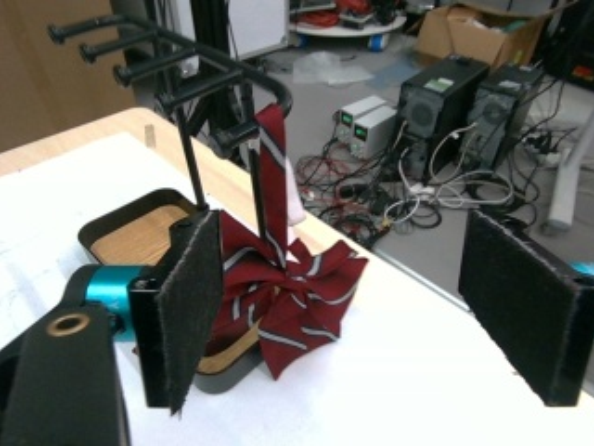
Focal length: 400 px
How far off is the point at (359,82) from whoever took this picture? 2.36 m
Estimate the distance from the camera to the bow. 0.24 m
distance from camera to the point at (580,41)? 2.27 m
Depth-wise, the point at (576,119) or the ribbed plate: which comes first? no ribbed plate in view
